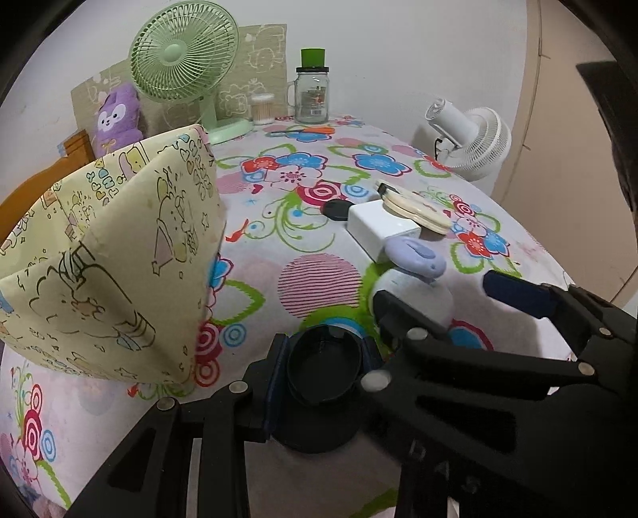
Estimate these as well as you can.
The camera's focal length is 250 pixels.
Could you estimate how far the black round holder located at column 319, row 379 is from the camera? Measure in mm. 110 mm from the camera.
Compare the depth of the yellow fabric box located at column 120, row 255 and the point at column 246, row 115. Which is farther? The more distant is the point at column 246, row 115.
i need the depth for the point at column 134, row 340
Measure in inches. Maybe 2.8 in.
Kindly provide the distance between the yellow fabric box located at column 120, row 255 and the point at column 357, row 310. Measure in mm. About 130 mm, straight-line.
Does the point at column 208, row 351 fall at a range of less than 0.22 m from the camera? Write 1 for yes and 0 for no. 1
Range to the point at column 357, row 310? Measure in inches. It's 6.0 in away.
